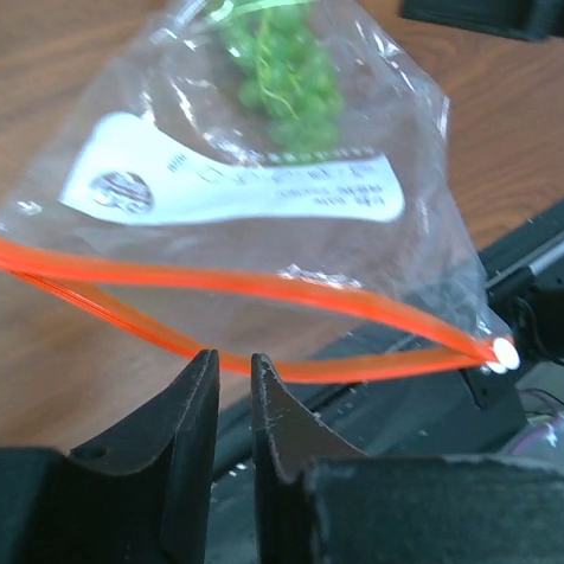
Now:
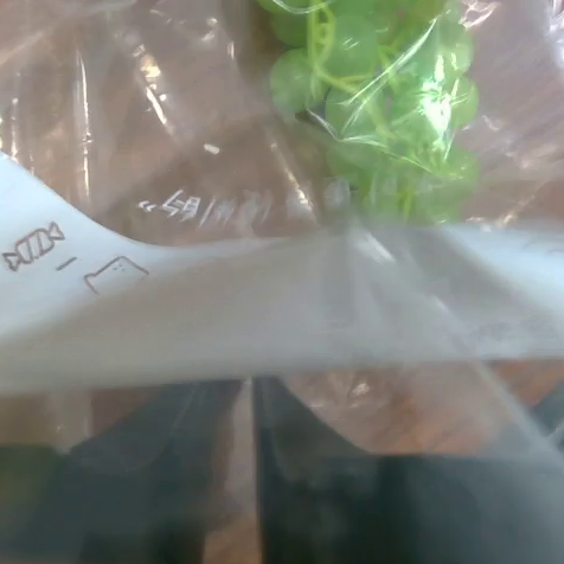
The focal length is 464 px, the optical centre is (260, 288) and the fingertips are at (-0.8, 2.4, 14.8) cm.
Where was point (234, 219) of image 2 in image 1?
[249, 158]
